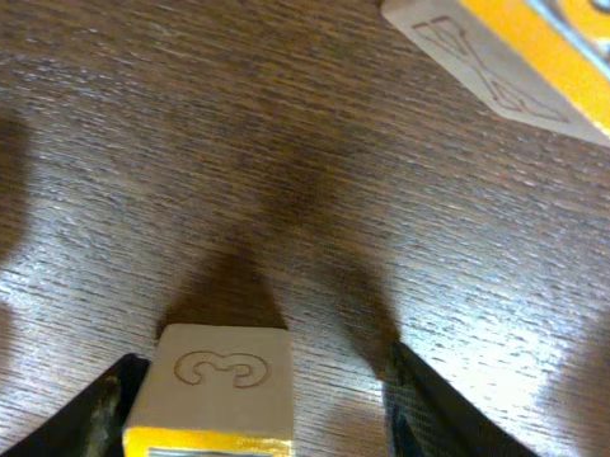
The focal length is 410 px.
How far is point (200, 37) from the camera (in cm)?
7.3
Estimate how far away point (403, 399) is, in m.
0.088
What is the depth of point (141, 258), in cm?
9.1
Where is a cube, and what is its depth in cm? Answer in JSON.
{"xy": [211, 408], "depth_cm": 7.4}
